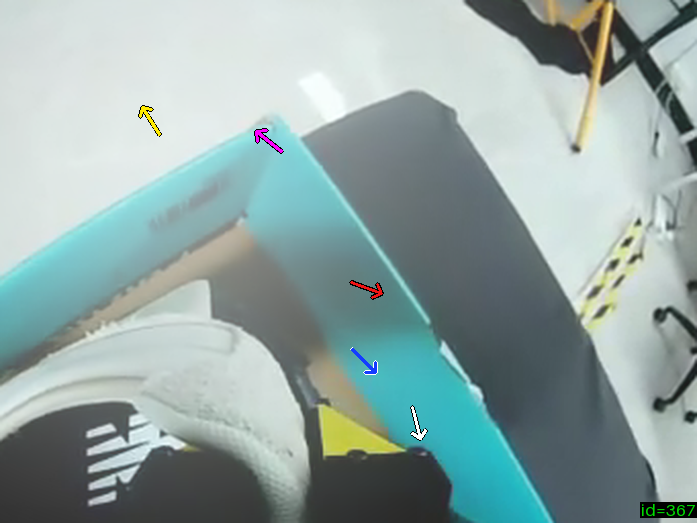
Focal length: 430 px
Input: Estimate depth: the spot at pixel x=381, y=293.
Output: Approximately 18.7 cm.
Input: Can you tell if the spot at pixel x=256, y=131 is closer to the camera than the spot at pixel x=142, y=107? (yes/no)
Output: Yes.
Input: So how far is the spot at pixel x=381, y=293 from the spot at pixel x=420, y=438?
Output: Approximately 12.4 cm.
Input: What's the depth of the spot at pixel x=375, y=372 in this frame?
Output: Approximately 25.7 cm.
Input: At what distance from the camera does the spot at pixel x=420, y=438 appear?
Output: Approximately 25.6 cm.
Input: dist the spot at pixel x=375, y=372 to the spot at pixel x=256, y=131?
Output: Approximately 15.9 cm.
